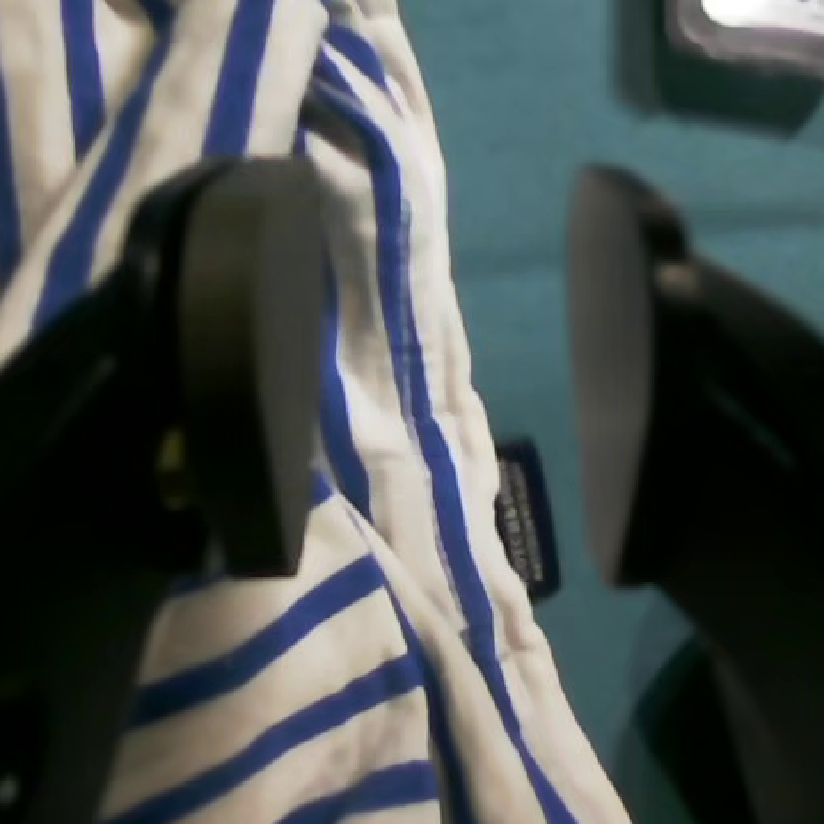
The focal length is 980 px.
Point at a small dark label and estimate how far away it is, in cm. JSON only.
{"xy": [524, 503], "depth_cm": 19.5}
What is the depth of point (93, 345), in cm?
8.4
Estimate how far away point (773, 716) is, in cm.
7.9
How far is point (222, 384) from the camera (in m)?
0.08
